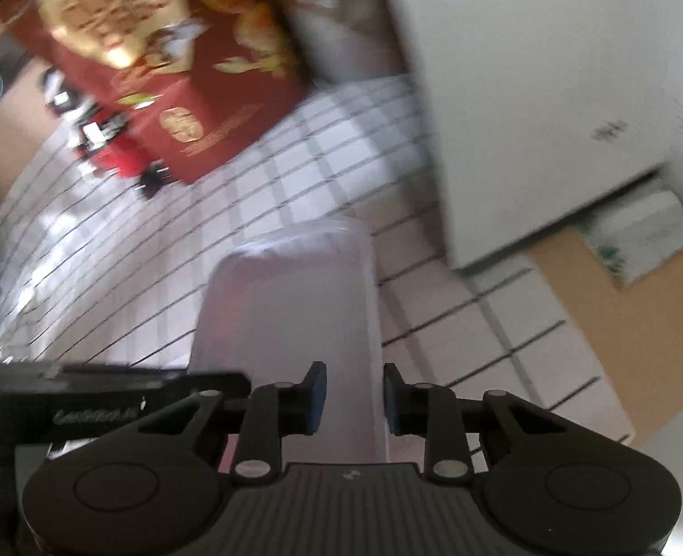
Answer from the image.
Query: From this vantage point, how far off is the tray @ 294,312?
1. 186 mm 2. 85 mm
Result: 1
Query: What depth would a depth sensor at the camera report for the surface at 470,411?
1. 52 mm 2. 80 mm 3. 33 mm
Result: 2
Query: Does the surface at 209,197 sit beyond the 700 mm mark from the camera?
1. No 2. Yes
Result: 1
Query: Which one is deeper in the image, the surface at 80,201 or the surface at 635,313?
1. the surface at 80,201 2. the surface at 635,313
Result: 1
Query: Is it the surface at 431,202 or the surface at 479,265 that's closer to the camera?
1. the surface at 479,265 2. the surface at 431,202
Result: 1
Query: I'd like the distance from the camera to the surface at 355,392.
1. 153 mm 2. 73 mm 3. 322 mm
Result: 1
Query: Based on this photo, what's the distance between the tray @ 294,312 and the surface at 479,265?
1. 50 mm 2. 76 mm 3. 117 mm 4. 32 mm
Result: 3
